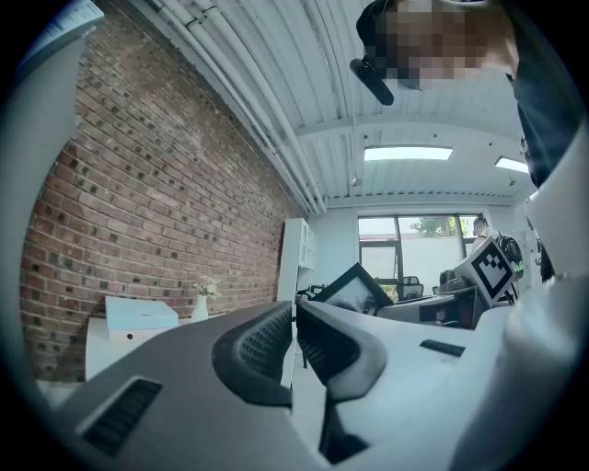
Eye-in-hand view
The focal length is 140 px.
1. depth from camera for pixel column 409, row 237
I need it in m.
2.786 m.
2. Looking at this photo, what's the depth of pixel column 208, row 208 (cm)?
96.4 cm.
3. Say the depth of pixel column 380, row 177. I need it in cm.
235.3 cm.
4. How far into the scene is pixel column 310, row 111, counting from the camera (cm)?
140.5 cm.
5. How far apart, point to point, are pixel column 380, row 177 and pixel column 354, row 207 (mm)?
940 mm.
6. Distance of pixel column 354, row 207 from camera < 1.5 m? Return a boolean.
False
